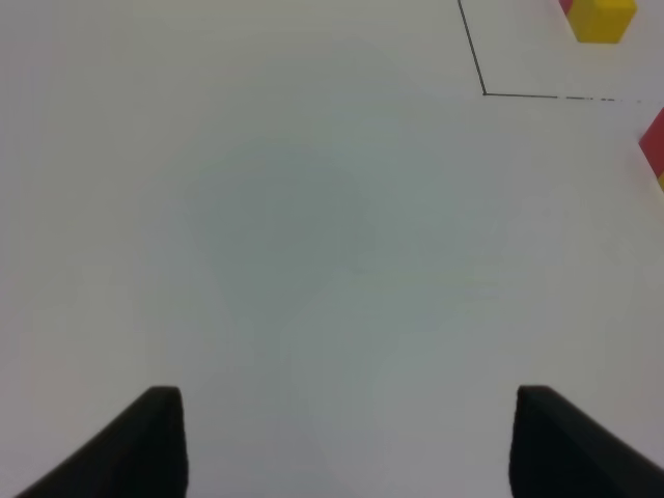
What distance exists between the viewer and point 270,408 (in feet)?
1.024

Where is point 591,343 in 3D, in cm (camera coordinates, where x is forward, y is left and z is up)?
(34.4, -14.1, -5.3)

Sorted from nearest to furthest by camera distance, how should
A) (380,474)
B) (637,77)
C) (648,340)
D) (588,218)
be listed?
(380,474) → (648,340) → (588,218) → (637,77)

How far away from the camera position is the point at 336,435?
1.001 feet

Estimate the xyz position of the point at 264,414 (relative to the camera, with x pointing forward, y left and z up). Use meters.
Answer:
(0.310, 0.033, -0.083)

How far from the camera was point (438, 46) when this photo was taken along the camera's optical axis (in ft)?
1.701

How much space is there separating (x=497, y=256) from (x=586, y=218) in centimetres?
7.1

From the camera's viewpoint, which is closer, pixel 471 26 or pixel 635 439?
pixel 635 439

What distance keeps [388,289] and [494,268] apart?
0.066 meters

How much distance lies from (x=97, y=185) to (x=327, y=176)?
0.146 metres

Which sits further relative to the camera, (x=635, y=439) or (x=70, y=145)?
(x=70, y=145)

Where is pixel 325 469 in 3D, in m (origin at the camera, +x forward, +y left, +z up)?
(0.295, 0.003, -0.104)

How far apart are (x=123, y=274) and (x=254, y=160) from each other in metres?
0.118

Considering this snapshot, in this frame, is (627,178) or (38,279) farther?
(627,178)

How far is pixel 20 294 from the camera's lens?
1.139ft

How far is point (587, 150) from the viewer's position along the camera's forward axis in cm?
44.5

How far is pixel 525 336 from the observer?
34.5 cm

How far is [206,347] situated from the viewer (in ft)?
1.089

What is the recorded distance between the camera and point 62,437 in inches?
11.75

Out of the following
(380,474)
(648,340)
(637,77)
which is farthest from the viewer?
(637,77)

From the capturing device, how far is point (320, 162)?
42.5 centimetres

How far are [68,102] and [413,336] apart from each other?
29.6 cm

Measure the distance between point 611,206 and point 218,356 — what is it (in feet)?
0.875
